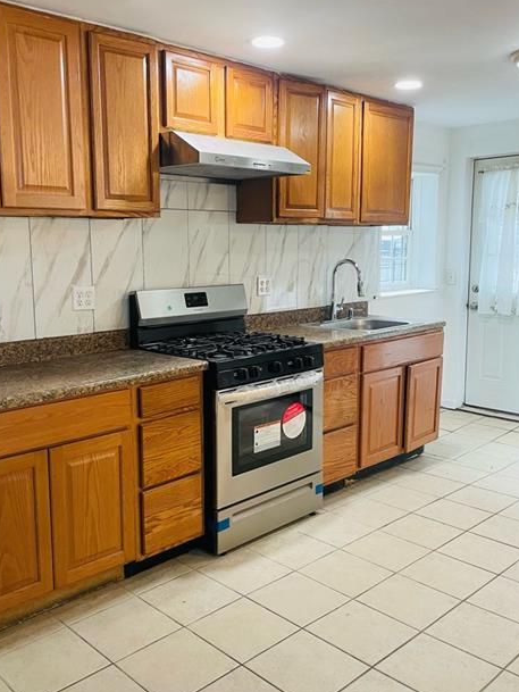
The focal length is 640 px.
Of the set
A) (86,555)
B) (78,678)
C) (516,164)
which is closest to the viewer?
(78,678)

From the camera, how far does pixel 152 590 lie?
264 cm

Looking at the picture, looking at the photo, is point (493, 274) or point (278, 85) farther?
point (493, 274)

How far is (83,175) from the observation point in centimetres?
263

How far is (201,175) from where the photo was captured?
333cm

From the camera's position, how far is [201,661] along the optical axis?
7.19 feet

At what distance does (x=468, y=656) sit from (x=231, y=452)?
1.21 m

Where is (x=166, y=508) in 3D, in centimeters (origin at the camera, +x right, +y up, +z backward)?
(-40, -69, -274)

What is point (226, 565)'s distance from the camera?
9.34ft

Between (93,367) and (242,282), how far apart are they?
4.29ft

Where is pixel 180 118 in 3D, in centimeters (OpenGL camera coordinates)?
(-37, 106, -296)

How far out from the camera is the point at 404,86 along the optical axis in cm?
378

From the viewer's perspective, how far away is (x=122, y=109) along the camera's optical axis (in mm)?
2736

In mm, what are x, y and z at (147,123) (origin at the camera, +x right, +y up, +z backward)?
(-502, 993, -2835)

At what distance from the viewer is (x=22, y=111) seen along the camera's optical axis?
95.1 inches

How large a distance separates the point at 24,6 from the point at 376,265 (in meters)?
3.03

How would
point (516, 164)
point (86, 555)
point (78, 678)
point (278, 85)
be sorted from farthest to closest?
point (516, 164), point (278, 85), point (86, 555), point (78, 678)

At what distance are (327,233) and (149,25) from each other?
1958 millimetres

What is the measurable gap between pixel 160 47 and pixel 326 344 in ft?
5.39

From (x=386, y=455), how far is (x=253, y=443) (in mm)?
1285

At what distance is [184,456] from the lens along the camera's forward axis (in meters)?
2.78

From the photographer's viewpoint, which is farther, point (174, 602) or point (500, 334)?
point (500, 334)

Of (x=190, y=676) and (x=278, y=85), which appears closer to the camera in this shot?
(x=190, y=676)
